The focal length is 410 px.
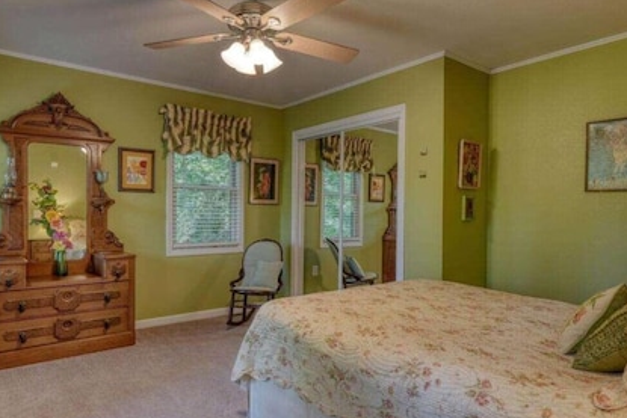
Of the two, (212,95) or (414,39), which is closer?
(414,39)

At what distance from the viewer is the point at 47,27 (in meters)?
2.98

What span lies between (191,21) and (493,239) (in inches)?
123

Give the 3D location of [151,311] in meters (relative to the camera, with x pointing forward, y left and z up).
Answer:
(4.23, 1.71, -1.08)

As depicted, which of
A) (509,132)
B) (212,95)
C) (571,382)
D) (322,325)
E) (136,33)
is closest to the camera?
(571,382)

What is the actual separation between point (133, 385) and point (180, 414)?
589mm

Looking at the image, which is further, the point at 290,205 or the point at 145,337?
the point at 290,205

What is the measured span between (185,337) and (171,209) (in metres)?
1.36

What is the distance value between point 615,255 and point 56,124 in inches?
187

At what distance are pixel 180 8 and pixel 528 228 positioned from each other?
3245 millimetres

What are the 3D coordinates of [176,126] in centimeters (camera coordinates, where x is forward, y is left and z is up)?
(434, 147, 88)

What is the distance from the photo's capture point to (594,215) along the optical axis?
10.7 ft

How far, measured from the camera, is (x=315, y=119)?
4.76m

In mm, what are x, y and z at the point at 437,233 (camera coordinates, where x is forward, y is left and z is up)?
(3492, -1032, -206)

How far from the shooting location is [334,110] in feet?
14.7

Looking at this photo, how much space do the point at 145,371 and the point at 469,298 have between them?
239 cm

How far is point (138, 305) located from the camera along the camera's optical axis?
13.6ft

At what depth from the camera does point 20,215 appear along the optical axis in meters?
3.48

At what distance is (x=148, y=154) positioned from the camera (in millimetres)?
4219

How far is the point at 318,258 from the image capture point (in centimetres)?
483

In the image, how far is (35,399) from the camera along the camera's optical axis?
256 cm

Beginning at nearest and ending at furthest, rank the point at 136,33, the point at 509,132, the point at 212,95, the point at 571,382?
the point at 571,382, the point at 136,33, the point at 509,132, the point at 212,95

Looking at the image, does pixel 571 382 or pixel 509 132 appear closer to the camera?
pixel 571 382
